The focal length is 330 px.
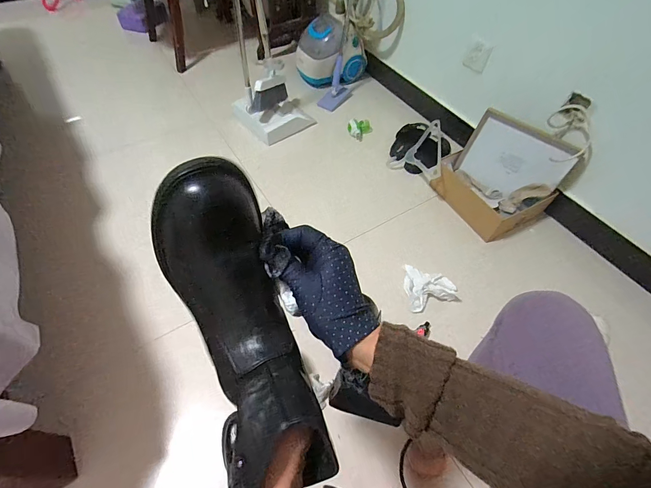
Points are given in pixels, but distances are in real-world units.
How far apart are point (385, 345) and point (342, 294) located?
5.6cm

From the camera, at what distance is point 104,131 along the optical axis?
1.585 metres

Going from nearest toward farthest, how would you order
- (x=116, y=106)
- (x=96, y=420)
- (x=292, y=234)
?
(x=292, y=234), (x=96, y=420), (x=116, y=106)

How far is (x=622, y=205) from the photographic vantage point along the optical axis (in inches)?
40.22

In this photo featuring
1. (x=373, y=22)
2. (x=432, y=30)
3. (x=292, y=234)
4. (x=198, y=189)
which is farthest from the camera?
(x=373, y=22)

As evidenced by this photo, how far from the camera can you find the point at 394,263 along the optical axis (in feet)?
3.465

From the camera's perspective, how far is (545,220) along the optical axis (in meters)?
1.193

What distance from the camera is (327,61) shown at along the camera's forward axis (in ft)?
4.867

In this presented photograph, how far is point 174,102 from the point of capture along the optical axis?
1.677 m

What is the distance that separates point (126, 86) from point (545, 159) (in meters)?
1.862

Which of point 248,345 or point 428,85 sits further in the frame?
point 428,85

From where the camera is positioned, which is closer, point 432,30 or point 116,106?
point 432,30

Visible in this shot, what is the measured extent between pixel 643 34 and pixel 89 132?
6.493 ft

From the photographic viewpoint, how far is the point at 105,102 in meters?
1.636

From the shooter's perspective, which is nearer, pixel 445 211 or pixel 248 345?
pixel 248 345

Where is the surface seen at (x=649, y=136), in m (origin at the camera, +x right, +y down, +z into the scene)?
(0.785, -0.260, 0.810)

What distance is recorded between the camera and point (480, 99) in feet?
4.007

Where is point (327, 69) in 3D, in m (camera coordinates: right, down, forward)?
(0.011, -0.788, 1.505)

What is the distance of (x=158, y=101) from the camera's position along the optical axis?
1683mm

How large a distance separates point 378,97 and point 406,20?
1.021ft

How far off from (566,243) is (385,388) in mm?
1198

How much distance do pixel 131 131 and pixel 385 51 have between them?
1.255m

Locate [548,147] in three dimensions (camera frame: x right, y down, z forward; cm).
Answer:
(69.3, -30.0, 103.8)
